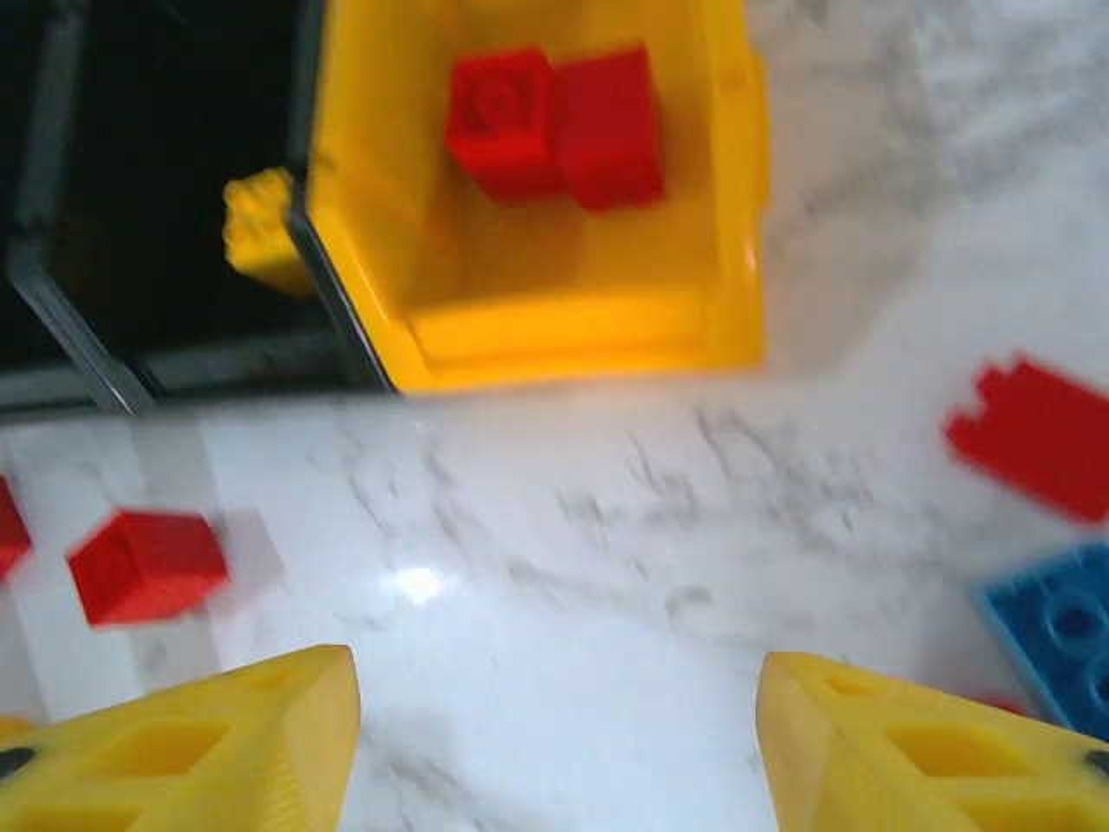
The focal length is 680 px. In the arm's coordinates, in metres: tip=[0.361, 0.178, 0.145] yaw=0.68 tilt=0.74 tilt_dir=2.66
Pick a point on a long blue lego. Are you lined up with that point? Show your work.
Long blue lego: pixel (1045, 614)
Where the gripper would land, going straight down: (704, 632)
Offset right in the picture ≈ 0.086 m
Offset up in the picture ≈ 0.008 m
Picture right, in the arm's axes = (cos(yaw), sin(yaw)) = (cos(0.68), sin(0.68)) = (0.778, 0.629)
Picture up, in the arm's axes = (-sin(yaw), cos(yaw)) = (-0.629, 0.778)
Move = offset right · picture right + offset up · picture up = 0.086 · (0.778, 0.629) + 0.008 · (-0.629, 0.778) = (0.062, 0.060) m
Goal = tip + move = (0.361, 0.178) + (0.062, 0.060) = (0.423, 0.238) m
Distance to move = √(0.062² + 0.060²) = 0.086 m
Lined up (within 0.02 m)? 0.086 ≥ 0.02, so no
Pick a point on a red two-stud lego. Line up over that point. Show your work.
Red two-stud lego: pixel (148, 567)
Where the gripper would land, going straight down: (704, 632)
Offset right in the picture ≈ -0.189 m
Offset up in the picture ≈ 0.019 m
Picture right, in the arm's axes = (cos(yaw), sin(yaw)) = (cos(0.68), sin(0.68)) = (0.778, 0.629)
Picture up, in the arm's axes = (-sin(yaw), cos(yaw)) = (-0.629, 0.778)
Move = offset right · picture right + offset up · picture up = -0.189 · (0.778, 0.629) + 0.019 · (-0.629, 0.778) = (-0.159, -0.104) m
Goal = tip + move = (0.361, 0.178) + (-0.159, -0.104) = (0.202, 0.074) m
Distance to move = √((-0.159)² + (-0.104)²) = 0.190 m
Lined up already (within 0.02 m)? 0.190 ≥ 0.02, so no
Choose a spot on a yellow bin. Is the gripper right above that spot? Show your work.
Yellow bin: pixel (583, 293)
Where the gripper would land, going straight down: (704, 632)
Offset right in the picture ≈ -0.024 m
Offset up in the picture ≈ 0.096 m
Picture right, in the arm's axes = (cos(yaw), sin(yaw)) = (cos(0.68), sin(0.68)) = (0.778, 0.629)
Picture up, in the arm's axes = (-sin(yaw), cos(yaw)) = (-0.629, 0.778)
Move = offset right · picture right + offset up · picture up = -0.024 · (0.778, 0.629) + 0.096 · (-0.629, 0.778) = (-0.079, 0.060) m
Goal = tip + move = (0.361, 0.178) + (-0.079, 0.060) = (0.282, 0.238) m
Distance to move = √((-0.079)² + 0.060²) = 0.099 m
Lined up (within 0.02 m)? 0.099 ≥ 0.02, so no
